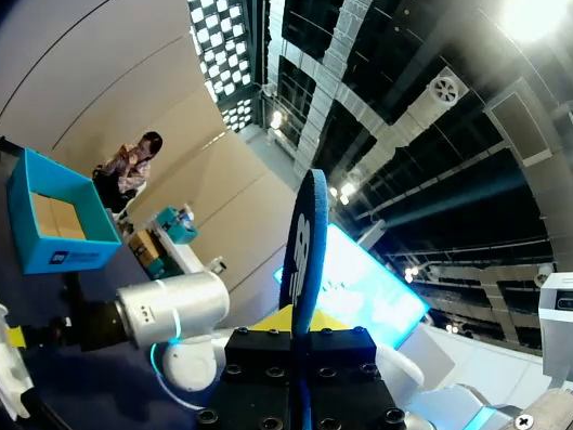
Tell me how far into the scene the surface at (391, 53) sits, measured from the camera. Reply in plain English. -> The z-distance from the camera to the surface at (391, 53) is 3.55 metres.
depth from camera for the surface at (265, 227)
Reply in plain English. -> The distance between the lens and the surface at (265, 227) is 2.28 metres.
From this vantage point, how far off is the surface at (246, 68)? Reply in plain English. -> The camera is separated from the surface at (246, 68) by 6.39 metres.
I need to know which is nearer the camera, the surface at (431, 238) or the surface at (333, 401). Reply in plain English. -> Measured from the camera, the closer of the surface at (431, 238) and the surface at (333, 401) is the surface at (333, 401).
Could you estimate how far the surface at (422, 259) is from the camera? Reply in plain English. -> Measured from the camera, the surface at (422, 259) is 6.80 metres away.
Estimate how far from the lens the surface at (239, 279) is. Reply in plain English. -> Relative to the camera, the surface at (239, 279) sits at a depth of 2.10 metres.
Compute the norm of the vector from the surface at (239, 279) to the surface at (422, 259). Reply in plain English. -> Straight-line distance, the surface at (239, 279) to the surface at (422, 259): 7.02 metres.
